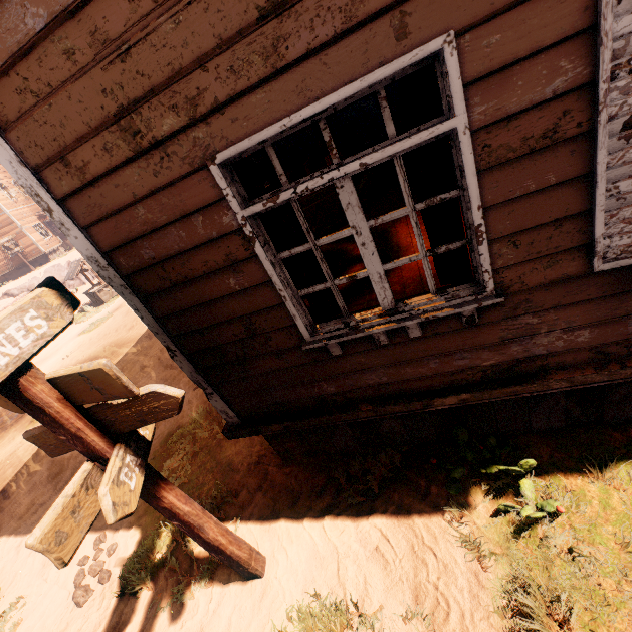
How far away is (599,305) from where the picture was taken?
7.06ft

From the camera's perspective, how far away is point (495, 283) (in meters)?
2.16

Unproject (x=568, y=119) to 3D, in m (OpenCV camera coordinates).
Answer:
(1.25, -0.98, 1.59)

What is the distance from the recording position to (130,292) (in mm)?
2620

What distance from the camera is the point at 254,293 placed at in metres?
2.49

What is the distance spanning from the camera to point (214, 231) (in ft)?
7.27

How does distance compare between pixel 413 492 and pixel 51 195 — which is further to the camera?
pixel 413 492

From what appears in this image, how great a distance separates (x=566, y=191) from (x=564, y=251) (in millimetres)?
383

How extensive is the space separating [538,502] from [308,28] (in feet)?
11.6

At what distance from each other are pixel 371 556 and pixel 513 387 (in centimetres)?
194

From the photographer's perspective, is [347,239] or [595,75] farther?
[347,239]

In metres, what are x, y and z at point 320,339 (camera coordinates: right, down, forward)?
(0.03, 0.19, 2.59)

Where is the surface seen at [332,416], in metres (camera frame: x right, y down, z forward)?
(0.15, 0.96, 3.07)

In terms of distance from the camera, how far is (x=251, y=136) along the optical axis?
1.81 metres

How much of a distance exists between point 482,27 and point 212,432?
17.8 ft

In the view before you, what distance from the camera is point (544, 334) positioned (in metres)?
2.34

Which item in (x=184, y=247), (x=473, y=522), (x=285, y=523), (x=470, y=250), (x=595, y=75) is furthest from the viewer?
(x=285, y=523)

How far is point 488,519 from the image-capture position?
2711 mm

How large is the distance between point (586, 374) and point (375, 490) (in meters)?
2.12

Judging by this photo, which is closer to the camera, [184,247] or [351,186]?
[351,186]

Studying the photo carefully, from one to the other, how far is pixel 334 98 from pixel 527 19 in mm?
892

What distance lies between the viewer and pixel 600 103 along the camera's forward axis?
150 cm

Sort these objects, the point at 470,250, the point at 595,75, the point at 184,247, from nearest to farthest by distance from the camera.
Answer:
1. the point at 595,75
2. the point at 470,250
3. the point at 184,247
